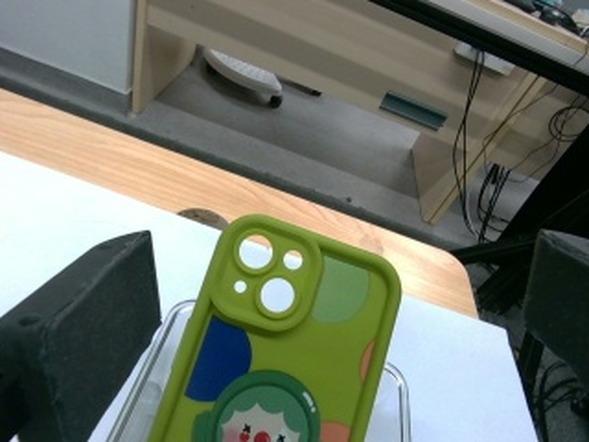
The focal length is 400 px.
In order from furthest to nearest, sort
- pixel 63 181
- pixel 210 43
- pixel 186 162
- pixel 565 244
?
1. pixel 210 43
2. pixel 186 162
3. pixel 63 181
4. pixel 565 244

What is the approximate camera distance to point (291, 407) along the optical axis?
0.149m

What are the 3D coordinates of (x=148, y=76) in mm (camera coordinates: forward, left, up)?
(1432, 519, 514)

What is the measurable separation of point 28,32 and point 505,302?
5.790 feet

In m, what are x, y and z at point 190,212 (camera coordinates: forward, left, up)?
(0.327, 0.084, 0.007)

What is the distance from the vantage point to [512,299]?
125.4 cm

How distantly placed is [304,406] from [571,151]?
112.5 cm

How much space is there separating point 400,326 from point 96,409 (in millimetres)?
243

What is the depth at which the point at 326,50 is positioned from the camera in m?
1.209

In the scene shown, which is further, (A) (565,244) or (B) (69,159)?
(B) (69,159)

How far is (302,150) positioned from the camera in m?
1.652

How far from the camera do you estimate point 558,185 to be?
3.398 ft

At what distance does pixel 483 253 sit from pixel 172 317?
1.151m

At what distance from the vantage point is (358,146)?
1.832m

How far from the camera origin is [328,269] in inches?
6.28

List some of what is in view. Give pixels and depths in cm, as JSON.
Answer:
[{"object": "cartoon-printed case", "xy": [286, 352], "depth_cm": 15.2}]

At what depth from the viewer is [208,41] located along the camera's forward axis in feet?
4.131

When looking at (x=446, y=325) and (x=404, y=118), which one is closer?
(x=446, y=325)
